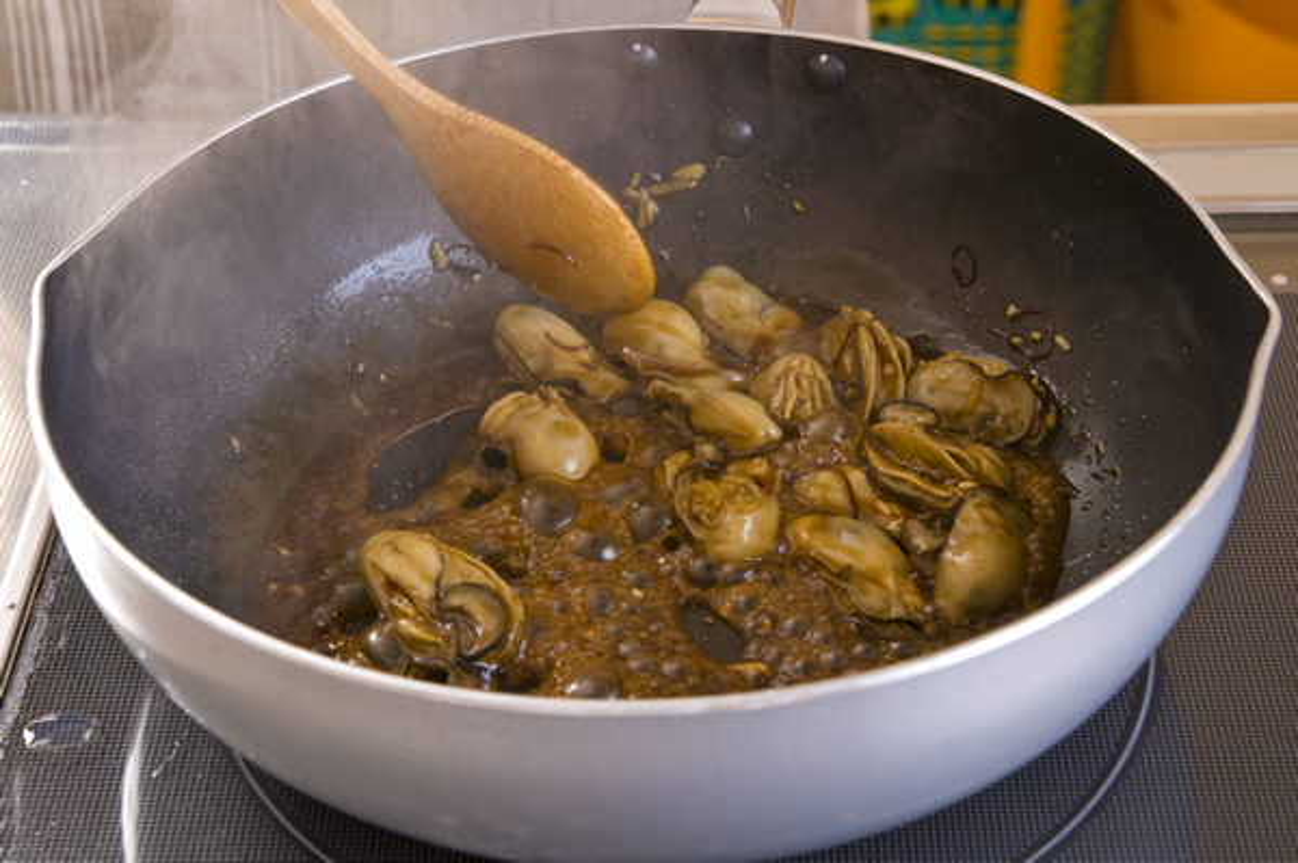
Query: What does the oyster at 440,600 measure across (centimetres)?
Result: Roughly 3.2cm
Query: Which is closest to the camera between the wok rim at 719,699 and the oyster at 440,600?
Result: The wok rim
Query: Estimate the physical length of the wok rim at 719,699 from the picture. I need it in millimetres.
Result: Roughly 256mm
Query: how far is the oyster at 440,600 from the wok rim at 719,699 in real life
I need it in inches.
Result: Roughly 5.3in
